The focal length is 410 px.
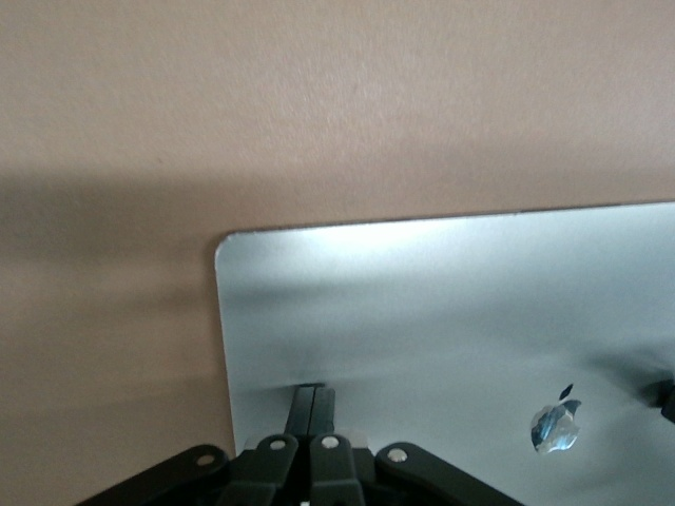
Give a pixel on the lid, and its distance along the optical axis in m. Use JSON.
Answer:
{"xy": [444, 315], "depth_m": 0.173}

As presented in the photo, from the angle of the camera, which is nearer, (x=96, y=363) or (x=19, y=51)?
(x=19, y=51)

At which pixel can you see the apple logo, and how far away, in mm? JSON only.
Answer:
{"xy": [556, 423], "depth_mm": 207}

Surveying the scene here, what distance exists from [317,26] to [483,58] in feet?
0.21

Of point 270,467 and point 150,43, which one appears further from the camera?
point 150,43

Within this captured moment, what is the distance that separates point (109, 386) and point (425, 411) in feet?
0.42

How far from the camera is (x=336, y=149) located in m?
0.15

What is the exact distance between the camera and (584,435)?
0.21m

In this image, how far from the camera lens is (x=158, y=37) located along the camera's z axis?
0.416ft

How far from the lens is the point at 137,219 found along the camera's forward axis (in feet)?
0.45

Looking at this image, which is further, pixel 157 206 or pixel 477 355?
pixel 477 355

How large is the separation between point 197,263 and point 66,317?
0.05 meters

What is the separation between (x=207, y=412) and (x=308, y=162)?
10.5 cm

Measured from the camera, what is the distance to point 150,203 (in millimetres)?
138

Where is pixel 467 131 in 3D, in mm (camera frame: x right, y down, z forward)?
(50, -50, 161)

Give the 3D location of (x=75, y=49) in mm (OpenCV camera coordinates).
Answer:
(-80, -63, 122)

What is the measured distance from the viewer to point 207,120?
136 millimetres

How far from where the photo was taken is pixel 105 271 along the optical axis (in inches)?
5.48

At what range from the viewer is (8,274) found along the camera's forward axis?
13.2 centimetres
